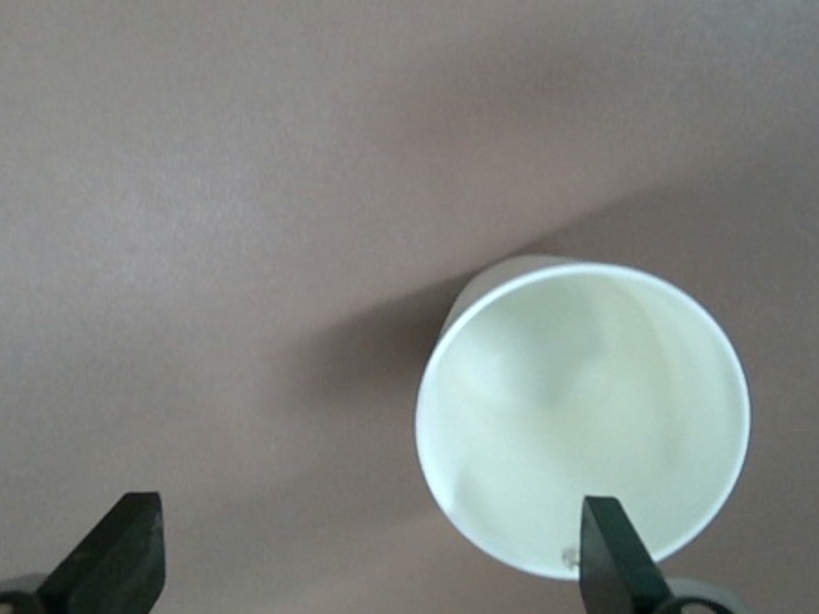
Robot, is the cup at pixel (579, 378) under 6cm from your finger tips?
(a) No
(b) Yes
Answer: (a) No
